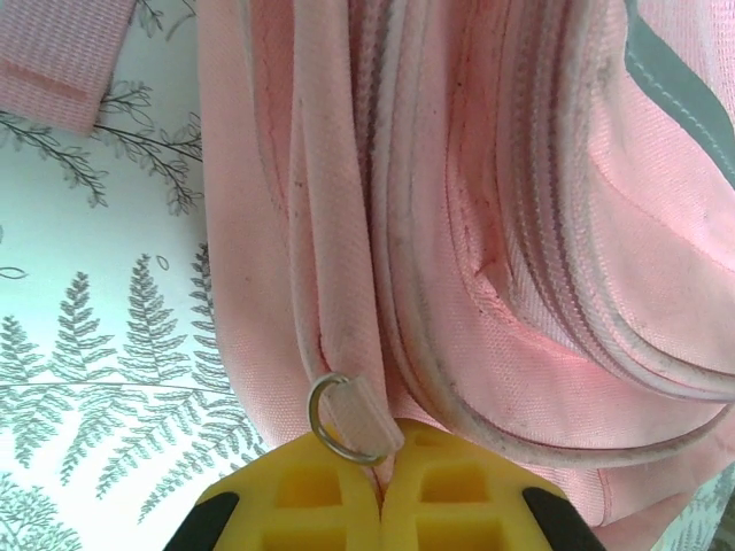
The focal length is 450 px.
<question>How far away does the table at column 80, row 344 sit from the point where this was shot?
A) 9.0 centimeters B) 20.5 centimeters C) 13.6 centimeters</question>
<answer>C</answer>
<question>Along the optical axis, what's the offset from the spot at pixel column 527, row 269 to the spot at pixel column 128, row 362?
A) 1.8 centimeters B) 2.9 centimeters</question>
<answer>B</answer>
<question>Give me the depth of the spot at pixel column 471, row 246.
A) 11.4 centimeters B) 22.7 centimeters C) 16.1 centimeters D) 8.1 centimeters</question>
<answer>A</answer>
<question>how far between the table at column 80, row 344 and the student bag at column 494, row 230
A) 12.7 centimeters B) 2.9 centimeters C) 6.1 centimeters D) 1.4 centimeters</question>
<answer>A</answer>
<question>Which one is closer to the lens, the spot at pixel column 513, row 491 or the spot at pixel column 5, row 217, in this image?
A) the spot at pixel column 513, row 491 B) the spot at pixel column 5, row 217</question>
<answer>A</answer>
<question>Tell me which of the student bag at column 494, row 230 and the spot at pixel column 202, row 302 sits nearer to the lens.
A) the spot at pixel column 202, row 302 B) the student bag at column 494, row 230</question>
<answer>B</answer>
<question>i need the depth for the spot at pixel column 54, row 439
A) 26.6 centimeters B) 13.7 centimeters</question>
<answer>B</answer>
